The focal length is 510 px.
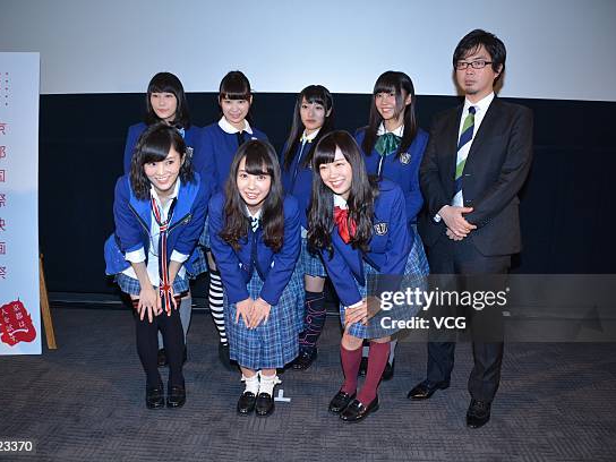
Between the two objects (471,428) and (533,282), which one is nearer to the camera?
(471,428)

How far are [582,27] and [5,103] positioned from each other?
3.28 meters

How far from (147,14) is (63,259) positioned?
169 cm

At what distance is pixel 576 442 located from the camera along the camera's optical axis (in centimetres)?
191

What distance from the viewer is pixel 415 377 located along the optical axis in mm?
2451

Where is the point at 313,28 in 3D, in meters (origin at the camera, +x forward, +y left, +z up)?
(3.14, -0.03, 1.26)

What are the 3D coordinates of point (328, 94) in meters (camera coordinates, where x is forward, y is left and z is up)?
(2.36, -0.10, 0.64)

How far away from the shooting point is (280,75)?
3210 millimetres

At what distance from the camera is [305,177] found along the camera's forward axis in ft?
7.58

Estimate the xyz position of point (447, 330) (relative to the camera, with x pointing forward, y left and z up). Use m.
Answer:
(2.25, -0.62, -0.44)

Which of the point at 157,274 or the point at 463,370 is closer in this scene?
the point at 157,274

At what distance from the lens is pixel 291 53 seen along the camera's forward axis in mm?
3179

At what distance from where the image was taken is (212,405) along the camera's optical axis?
2154mm

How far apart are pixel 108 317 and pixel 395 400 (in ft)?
6.36

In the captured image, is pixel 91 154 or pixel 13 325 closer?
pixel 13 325

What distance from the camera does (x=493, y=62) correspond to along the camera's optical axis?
1.88 m

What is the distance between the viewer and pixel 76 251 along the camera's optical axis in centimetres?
336

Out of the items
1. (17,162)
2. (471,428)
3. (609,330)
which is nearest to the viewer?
(471,428)

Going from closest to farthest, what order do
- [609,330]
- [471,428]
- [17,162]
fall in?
[471,428] → [17,162] → [609,330]

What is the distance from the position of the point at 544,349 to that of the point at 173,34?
287 centimetres

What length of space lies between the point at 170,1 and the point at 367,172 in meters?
1.94

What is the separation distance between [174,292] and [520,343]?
1.95 m

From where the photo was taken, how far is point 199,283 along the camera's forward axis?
333cm
